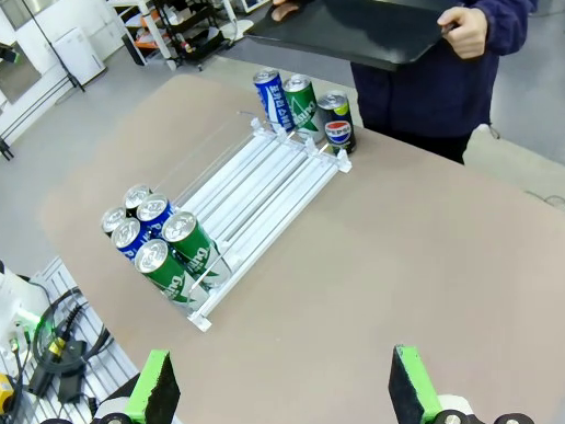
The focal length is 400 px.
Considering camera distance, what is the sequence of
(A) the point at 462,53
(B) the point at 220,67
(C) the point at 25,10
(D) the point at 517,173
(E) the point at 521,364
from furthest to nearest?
(C) the point at 25,10
(B) the point at 220,67
(D) the point at 517,173
(A) the point at 462,53
(E) the point at 521,364

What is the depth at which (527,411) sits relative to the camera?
377mm

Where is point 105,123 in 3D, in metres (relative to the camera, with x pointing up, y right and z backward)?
(0.756, -1.487, -3.073)

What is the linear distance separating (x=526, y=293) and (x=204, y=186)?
0.60 metres

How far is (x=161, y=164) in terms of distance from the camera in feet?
2.86

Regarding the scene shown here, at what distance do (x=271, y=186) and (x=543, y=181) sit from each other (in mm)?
1508

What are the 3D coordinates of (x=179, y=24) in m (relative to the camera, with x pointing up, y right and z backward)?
(1.446, -0.799, -2.768)

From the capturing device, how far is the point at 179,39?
9.866 ft

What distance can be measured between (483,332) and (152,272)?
1.451 feet

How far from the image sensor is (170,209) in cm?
57.6

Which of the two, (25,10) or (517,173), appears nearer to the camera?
(517,173)

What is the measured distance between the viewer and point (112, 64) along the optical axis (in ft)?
12.88

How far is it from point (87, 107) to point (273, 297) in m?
3.59

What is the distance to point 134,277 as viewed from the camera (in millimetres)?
689

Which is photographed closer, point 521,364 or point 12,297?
point 521,364

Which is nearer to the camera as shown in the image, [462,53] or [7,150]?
[462,53]

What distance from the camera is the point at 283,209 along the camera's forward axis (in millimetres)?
675

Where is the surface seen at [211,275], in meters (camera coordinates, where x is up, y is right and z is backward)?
(-0.095, -0.106, -0.586)

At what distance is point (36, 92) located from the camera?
3720mm

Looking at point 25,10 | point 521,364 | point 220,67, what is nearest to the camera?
point 521,364

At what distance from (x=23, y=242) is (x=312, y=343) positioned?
8.980ft

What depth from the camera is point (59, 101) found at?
12.556 feet

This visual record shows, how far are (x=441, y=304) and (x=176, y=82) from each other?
0.95 m
